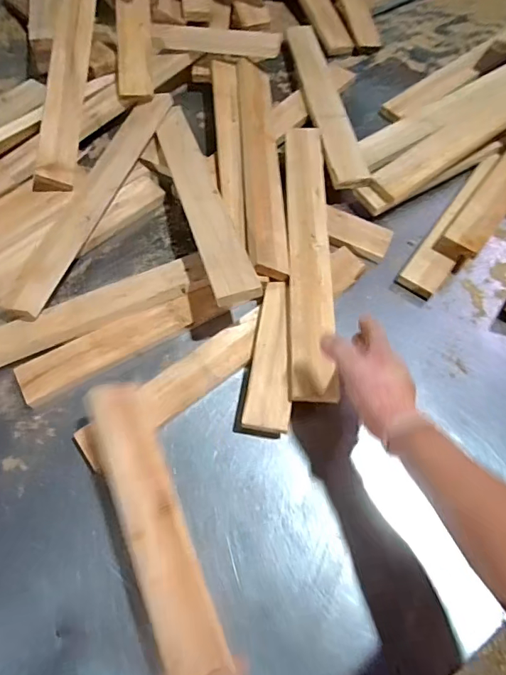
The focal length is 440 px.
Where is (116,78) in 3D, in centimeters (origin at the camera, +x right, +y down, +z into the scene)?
(-25.3, -48.2, 82.6)

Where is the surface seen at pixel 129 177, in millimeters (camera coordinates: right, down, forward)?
(-217, -282, 782)

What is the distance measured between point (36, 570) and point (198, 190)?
558 millimetres

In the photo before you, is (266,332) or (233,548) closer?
(233,548)

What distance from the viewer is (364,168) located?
764 mm

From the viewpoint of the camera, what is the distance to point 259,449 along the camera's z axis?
589 mm

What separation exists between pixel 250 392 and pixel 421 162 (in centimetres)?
50.8

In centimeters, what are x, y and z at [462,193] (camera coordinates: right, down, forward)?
(37.4, -25.7, 79.3)

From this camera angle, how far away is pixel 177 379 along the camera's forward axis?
0.61 m

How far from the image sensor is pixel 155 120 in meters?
0.81

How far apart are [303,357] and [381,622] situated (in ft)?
1.05

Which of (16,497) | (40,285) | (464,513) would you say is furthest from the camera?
(40,285)

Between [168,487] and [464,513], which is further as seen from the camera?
[168,487]

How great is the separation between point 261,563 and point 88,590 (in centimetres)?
20.2

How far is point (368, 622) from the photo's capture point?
0.51 metres

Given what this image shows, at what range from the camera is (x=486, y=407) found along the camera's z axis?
62.8cm

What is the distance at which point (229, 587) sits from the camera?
0.51 meters

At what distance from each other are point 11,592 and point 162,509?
0.706 ft

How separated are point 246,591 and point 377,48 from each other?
1.11 m

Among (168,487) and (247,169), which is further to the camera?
(247,169)

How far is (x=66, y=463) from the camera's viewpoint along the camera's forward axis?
57.2 cm

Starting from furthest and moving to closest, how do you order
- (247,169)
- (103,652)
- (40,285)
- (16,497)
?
(247,169) → (40,285) → (16,497) → (103,652)

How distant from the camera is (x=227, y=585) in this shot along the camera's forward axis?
1.687 feet
